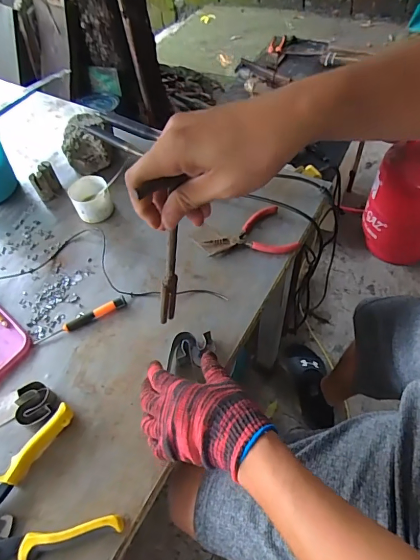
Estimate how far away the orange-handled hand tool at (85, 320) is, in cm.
57.9
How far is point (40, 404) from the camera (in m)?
0.487
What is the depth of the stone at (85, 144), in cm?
77.2
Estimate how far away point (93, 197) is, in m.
0.671
